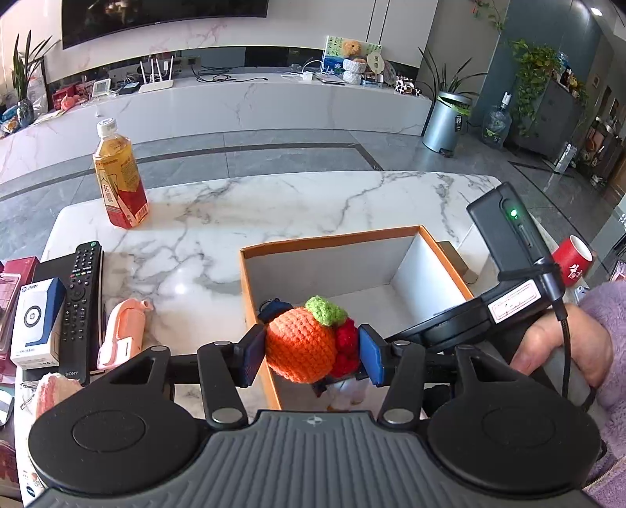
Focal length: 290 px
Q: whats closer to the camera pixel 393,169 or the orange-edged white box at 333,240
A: the orange-edged white box at 333,240
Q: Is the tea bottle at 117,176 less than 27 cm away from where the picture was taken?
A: no
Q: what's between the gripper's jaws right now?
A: a bundle of crochet fruit or veg
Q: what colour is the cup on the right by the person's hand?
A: the cup is red with a bit of white on it.
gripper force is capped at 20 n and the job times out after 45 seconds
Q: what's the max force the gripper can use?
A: 20 n
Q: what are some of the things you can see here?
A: a bottle, a remote, an open box, crochet pieces, potted plants, a tv
